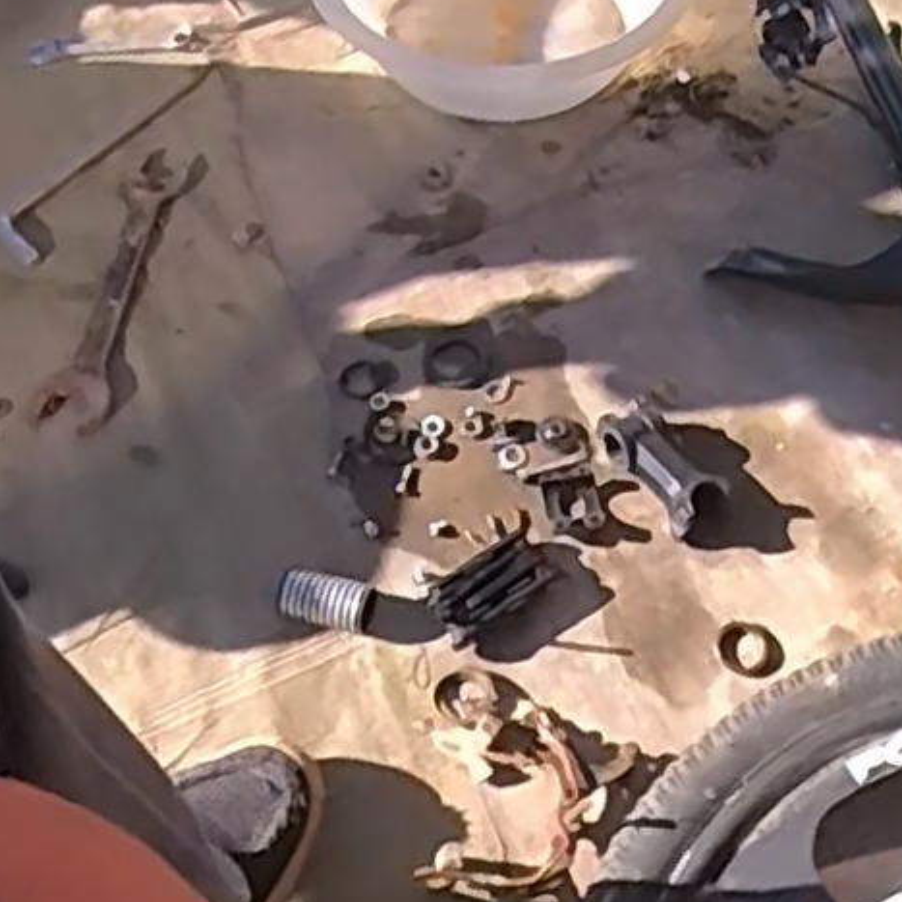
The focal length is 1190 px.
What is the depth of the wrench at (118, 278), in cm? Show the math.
Opposite edges: (157, 150), (46, 422)
Real size across the line of sight: about 23.8 cm
Size in pixels = sqrt((157 - 46)^2 + (422 - 150)^2) = 294 px
Depth = focal length * real size / size in pixels = 1190 * 23.8 / 294 = 96.3 cm
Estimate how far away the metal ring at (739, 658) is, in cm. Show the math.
Opposite edges: (716, 649), (784, 650)
Real size across the line of sight: about 4.4 cm
Size in pixels = sqrt((784 - 716)^2 + (650 - 649)^2) = 68 px
Depth = focal length * real size / size in pixels = 1190 * 4.4 / 68 = 77.0 cm
